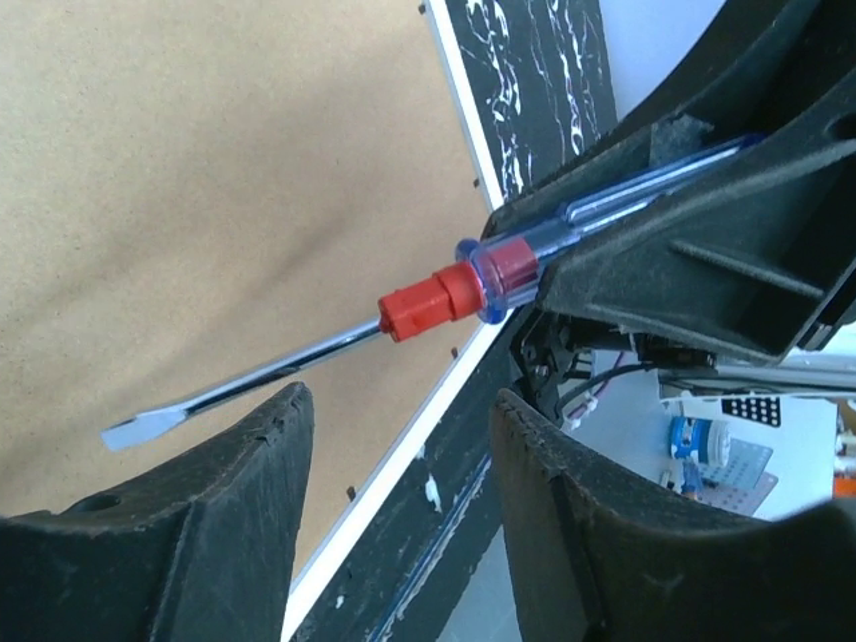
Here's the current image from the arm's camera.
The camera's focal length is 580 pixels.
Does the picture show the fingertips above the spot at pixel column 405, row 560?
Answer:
yes
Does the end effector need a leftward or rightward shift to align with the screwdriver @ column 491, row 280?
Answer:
right
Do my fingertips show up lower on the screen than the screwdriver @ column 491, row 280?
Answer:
yes
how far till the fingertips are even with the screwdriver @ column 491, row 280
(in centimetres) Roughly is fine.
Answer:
2
